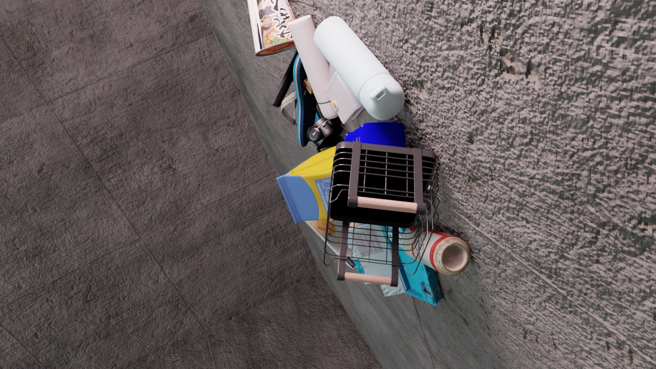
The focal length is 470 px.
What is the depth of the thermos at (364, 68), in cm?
77.9
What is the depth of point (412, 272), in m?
1.018
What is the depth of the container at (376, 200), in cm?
77.4
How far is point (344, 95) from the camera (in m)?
0.951
